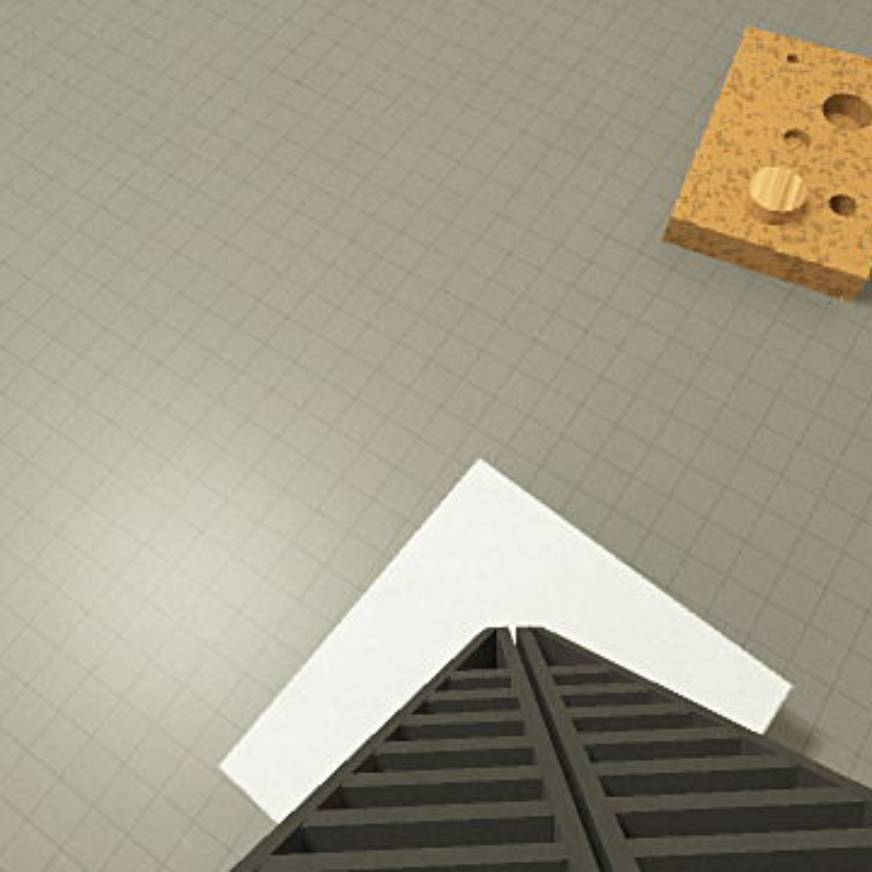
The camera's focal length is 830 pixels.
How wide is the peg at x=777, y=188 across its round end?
roughly 0.021 metres
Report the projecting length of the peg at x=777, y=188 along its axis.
roughly 0.008 metres
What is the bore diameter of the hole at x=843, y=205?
roughly 0.011 metres
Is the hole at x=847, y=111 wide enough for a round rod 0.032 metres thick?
no
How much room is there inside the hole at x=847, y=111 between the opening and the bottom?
roughly 0.011 metres
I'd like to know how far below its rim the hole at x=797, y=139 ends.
roughly 0.004 metres
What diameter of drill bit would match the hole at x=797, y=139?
roughly 0.011 metres
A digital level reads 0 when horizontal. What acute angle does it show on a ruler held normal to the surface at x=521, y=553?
roughly 90 degrees
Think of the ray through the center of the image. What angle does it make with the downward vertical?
roughly 24 degrees
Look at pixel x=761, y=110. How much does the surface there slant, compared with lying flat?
roughly 0 degrees
